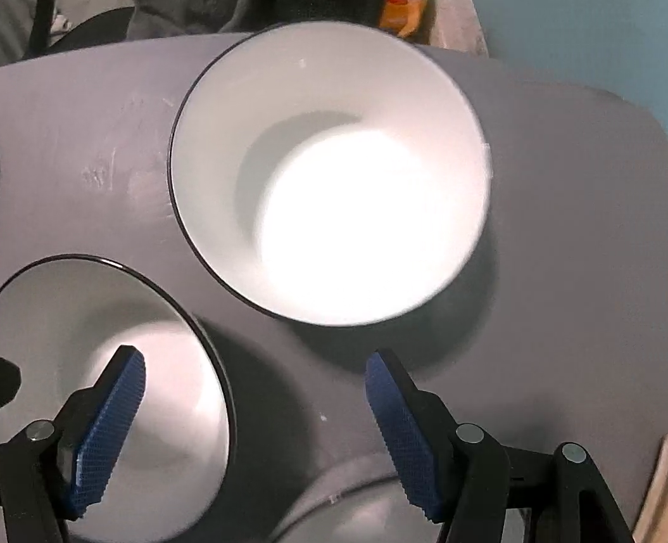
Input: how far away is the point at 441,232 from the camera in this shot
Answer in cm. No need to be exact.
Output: Around 14 centimeters.
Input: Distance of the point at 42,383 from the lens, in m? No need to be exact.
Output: The point at 42,383 sits about 0.14 meters away.
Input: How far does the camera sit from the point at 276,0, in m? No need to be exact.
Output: 0.30 meters.
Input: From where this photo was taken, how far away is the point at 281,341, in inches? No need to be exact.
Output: 7 inches, roughly.
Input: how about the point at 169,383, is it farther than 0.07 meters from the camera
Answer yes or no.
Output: Yes.
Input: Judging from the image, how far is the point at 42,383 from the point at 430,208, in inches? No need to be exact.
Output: Just about 7 inches.
